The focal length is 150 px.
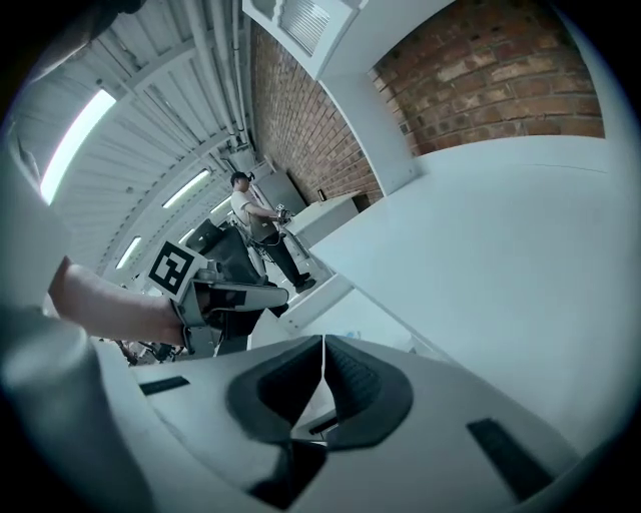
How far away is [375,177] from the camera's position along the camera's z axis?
921 mm

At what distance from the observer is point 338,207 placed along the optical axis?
1.105m

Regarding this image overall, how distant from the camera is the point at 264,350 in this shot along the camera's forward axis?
0.075 metres

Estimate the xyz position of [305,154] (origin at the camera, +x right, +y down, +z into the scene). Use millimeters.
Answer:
(-167, -1133, 1456)

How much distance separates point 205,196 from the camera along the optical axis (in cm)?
331.0

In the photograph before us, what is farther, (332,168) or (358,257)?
(332,168)

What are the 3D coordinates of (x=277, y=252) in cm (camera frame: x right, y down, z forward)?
(-54.7, -7.8, 186.8)

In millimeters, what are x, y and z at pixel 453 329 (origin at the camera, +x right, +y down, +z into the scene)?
(123, 65, 108)

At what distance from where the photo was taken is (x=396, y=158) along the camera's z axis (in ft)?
1.668

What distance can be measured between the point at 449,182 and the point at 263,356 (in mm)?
565

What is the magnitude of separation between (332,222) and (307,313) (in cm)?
77.1

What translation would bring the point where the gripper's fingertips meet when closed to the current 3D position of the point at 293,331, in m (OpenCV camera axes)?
(-0.092, 0.207, 0.410)

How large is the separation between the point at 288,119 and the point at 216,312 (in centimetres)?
182.2

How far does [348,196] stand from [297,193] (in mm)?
1542

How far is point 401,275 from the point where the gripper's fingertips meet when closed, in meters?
0.156

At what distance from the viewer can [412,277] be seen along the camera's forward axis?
0.187 metres

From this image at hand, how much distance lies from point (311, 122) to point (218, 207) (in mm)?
3707

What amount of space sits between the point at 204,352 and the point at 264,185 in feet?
8.479

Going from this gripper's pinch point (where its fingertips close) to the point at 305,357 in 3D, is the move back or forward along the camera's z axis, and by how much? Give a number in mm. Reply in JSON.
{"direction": "back", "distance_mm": 24}

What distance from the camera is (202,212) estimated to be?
11.049 ft

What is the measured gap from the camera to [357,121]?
0.424 meters

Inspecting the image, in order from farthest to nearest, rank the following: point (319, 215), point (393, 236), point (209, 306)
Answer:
point (319, 215), point (393, 236), point (209, 306)

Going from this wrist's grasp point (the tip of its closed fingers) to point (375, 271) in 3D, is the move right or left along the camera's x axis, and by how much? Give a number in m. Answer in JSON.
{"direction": "right", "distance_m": 0.095}

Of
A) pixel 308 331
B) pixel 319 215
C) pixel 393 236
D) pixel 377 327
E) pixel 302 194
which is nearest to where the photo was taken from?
pixel 393 236

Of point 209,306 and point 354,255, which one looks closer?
point 209,306

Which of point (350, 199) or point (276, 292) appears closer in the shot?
point (276, 292)

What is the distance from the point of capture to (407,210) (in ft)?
1.145
